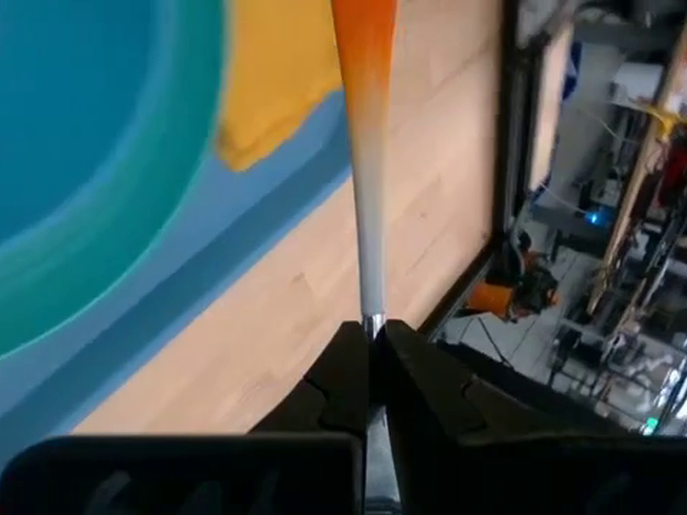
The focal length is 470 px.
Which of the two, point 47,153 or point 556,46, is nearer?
point 47,153

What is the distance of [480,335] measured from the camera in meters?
3.437

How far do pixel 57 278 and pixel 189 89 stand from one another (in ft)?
0.333

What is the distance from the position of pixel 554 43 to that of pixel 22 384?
0.583 metres

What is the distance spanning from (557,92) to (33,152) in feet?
2.043

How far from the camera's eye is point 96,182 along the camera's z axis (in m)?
0.201

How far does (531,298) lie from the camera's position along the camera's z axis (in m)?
2.465

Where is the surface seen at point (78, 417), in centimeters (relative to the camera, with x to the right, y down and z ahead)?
(-13.6, 8.2, 22.8)

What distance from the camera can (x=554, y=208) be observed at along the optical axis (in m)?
3.086

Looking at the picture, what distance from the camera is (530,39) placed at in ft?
1.498

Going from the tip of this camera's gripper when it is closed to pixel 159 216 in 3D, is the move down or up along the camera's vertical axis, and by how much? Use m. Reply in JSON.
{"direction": "up", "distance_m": 0.038}

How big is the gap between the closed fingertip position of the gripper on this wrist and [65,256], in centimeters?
15.8

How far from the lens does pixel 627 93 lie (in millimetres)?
3309

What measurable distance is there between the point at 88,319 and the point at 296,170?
0.157m

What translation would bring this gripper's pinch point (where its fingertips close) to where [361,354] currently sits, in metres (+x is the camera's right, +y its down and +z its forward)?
(-0.003, -0.002, -0.026)

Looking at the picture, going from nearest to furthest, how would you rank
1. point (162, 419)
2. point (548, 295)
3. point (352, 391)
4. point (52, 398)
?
point (352, 391)
point (52, 398)
point (162, 419)
point (548, 295)

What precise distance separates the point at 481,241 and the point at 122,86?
1.758ft

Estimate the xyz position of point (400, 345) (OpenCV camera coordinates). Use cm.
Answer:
(1.1, 1.7, 8.8)

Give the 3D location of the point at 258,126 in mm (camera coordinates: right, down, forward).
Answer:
(-47, -72, 253)

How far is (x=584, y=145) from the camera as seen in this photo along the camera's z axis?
358.2 cm

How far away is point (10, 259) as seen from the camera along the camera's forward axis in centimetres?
18.6

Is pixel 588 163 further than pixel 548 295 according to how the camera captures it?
Yes

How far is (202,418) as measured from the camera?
0.338m

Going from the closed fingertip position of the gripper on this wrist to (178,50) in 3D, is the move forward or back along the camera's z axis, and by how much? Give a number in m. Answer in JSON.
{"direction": "forward", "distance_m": 0.088}

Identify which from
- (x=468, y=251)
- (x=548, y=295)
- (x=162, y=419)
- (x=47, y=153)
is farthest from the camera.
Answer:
(x=548, y=295)

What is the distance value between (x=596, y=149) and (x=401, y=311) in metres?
3.941

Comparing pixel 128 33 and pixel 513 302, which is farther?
pixel 513 302
